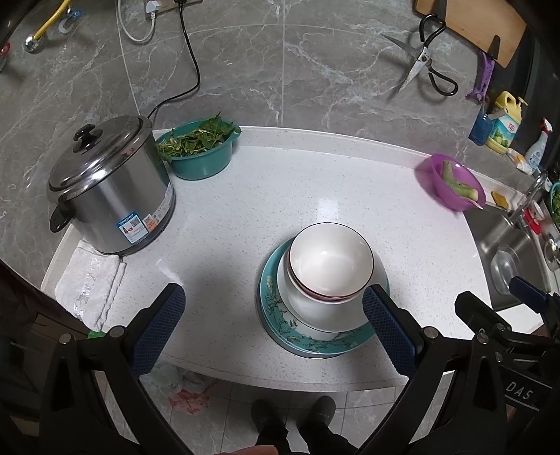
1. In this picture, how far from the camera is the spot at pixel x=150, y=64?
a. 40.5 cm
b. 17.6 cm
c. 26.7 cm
a
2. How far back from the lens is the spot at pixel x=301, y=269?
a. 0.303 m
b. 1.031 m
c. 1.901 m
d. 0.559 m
a
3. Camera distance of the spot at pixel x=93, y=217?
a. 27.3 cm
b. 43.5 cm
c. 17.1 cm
a
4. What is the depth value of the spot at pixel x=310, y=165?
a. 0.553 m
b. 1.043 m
a
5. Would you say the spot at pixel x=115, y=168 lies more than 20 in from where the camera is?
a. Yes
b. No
b
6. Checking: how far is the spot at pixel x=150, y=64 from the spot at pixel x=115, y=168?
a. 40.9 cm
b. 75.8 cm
a
